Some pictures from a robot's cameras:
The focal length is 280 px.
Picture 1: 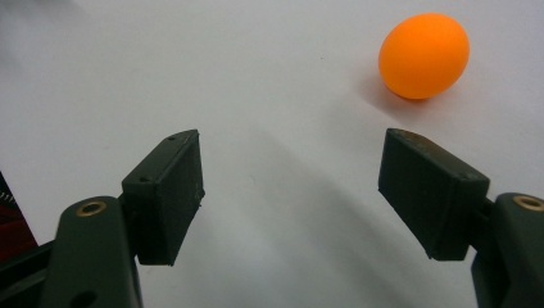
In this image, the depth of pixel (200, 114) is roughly 6.5 inches.
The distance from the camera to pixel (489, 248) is 2.6 inches.
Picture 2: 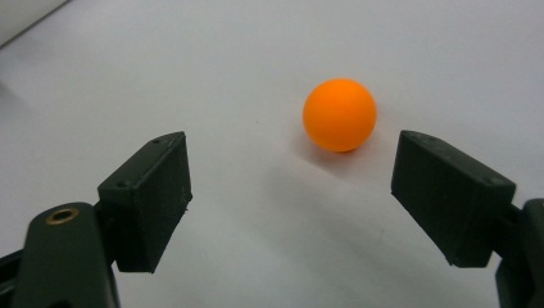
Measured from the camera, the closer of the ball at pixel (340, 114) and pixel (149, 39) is the ball at pixel (340, 114).
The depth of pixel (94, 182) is 7.2 inches.
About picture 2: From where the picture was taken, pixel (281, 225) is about 5.7 inches away.
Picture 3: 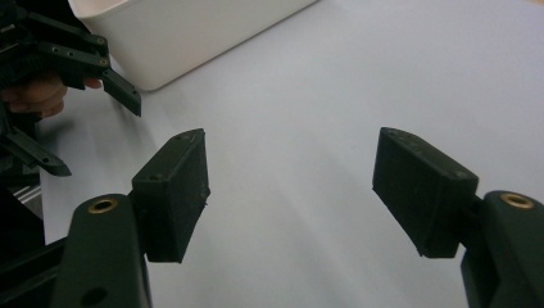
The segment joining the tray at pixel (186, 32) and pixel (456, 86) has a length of 10.1 inches.
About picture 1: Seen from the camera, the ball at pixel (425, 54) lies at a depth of 5.0 inches.
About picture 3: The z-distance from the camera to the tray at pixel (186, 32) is 11.1 inches.
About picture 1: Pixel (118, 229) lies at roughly 2.4 inches from the camera.
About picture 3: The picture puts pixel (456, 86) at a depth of 9.3 inches.
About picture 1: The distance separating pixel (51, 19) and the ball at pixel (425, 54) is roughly 11.8 inches.
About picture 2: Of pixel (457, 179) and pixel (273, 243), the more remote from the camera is pixel (273, 243).
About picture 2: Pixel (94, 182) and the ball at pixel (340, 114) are 6.4 inches apart.
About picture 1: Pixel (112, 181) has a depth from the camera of 6.1 inches.
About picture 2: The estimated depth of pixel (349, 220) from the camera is 5.7 inches.
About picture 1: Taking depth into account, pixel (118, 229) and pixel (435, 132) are 5.7 inches apart.
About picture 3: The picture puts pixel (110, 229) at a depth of 2.5 inches.
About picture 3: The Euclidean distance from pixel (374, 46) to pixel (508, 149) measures 6.0 inches.
